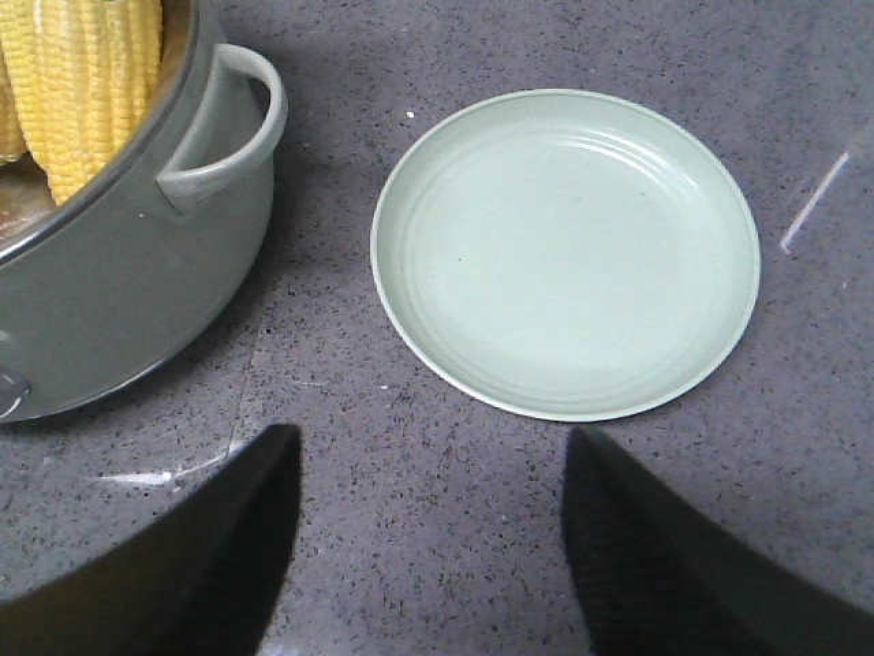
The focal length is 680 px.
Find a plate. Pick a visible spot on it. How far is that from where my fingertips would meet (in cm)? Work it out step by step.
Where the fingertips would meet: at (436, 476), depth: about 12.0 cm
Plate: at (566, 242), depth: about 36.7 cm
Ahead = object depth - fingertip depth = 36.7 - 12.0 = 24.7 cm
Right of the fingertips: about 7.0 cm
Down from the fingertips: about -6.4 cm
Total distance = sqrt(ahead^2 + right^2 + down^2) = sqrt(24.7^2 + 7.0^2 + (-6.4)^2) = 26.5 cm
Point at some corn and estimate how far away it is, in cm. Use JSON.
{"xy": [83, 58], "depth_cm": 26.8}
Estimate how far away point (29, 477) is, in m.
0.331
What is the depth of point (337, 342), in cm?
35.6
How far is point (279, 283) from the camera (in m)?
0.373
